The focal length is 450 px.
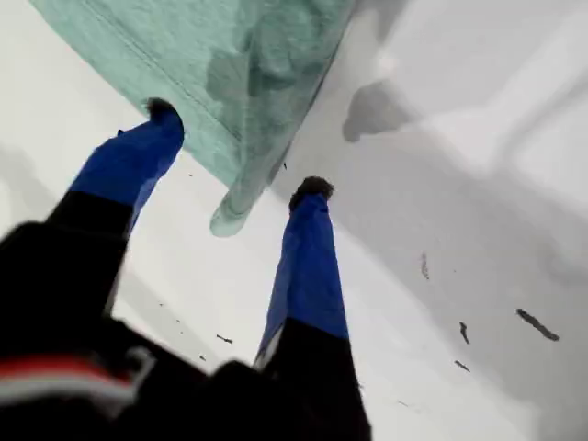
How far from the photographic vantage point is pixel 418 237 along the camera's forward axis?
0.162 meters

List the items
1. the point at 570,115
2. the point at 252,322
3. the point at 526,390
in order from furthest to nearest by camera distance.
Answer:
the point at 252,322, the point at 526,390, the point at 570,115

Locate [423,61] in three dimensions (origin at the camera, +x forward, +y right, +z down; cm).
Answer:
(13.3, 3.9, -4.7)

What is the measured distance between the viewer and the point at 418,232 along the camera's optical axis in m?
0.161

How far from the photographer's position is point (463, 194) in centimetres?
14.6

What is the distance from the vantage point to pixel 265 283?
8.57 inches

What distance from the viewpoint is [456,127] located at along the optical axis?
13.7 cm

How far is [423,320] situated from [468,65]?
0.097 meters

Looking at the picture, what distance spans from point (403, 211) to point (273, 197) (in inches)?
2.19

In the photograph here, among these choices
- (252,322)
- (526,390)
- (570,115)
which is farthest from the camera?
(252,322)

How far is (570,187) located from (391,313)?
8.3 cm

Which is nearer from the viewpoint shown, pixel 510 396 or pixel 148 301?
pixel 510 396

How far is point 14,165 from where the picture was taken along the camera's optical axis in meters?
0.284

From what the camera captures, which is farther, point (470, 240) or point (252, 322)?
point (252, 322)

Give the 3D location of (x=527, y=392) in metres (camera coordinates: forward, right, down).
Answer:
(0.171, 0.089, 0.065)

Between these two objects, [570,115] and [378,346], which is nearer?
[570,115]

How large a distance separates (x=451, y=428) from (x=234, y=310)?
0.117 metres

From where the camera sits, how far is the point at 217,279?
235 mm

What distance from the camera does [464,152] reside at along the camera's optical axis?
0.459 ft

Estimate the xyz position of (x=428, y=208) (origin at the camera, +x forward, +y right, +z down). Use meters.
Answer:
(0.155, 0.047, -0.004)

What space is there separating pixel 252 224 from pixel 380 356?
3.22 inches

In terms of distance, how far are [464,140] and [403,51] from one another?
0.106ft

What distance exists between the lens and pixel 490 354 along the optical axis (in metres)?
0.171
